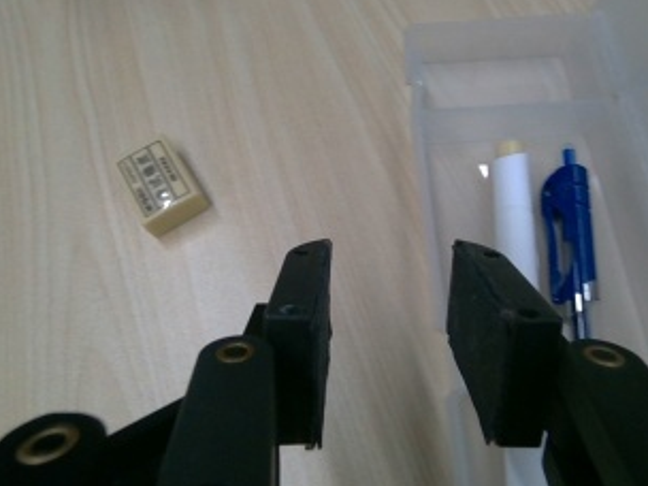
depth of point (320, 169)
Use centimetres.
18.1 centimetres
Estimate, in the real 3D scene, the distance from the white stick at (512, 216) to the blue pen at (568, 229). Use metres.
0.019 metres
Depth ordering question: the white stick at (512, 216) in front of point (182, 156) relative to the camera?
Yes
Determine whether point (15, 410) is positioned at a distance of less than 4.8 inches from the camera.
No
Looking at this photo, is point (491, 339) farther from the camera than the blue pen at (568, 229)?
No
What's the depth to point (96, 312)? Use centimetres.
16.5 centimetres
